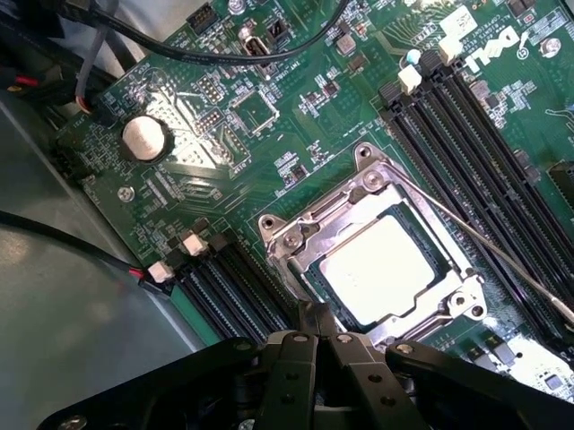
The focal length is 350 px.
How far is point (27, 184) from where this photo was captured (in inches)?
6.27

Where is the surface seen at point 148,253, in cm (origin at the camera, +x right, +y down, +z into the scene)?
(-6.8, 1.7, 17.3)

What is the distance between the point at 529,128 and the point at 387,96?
7.2cm

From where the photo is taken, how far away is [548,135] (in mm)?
158

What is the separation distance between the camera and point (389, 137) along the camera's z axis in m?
0.161

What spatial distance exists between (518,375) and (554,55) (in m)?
0.151

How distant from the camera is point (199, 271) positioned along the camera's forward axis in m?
0.166

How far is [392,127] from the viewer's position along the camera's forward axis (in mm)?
157

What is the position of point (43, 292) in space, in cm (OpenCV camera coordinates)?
(-11.1, 3.4, 16.0)

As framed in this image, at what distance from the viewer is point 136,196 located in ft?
0.557

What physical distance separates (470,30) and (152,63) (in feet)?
0.471

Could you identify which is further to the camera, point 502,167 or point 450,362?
point 502,167

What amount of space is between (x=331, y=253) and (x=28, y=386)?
15.6 cm

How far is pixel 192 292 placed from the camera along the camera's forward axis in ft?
0.549

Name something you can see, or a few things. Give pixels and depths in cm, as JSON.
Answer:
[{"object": "cpu", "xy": [381, 269], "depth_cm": 15.9}, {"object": "metal-framed motherboard socket", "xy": [289, 240], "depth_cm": 16.3}, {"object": "coin battery", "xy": [144, 139], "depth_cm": 16.1}]

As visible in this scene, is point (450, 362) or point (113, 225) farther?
point (113, 225)

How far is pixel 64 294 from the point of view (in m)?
0.160
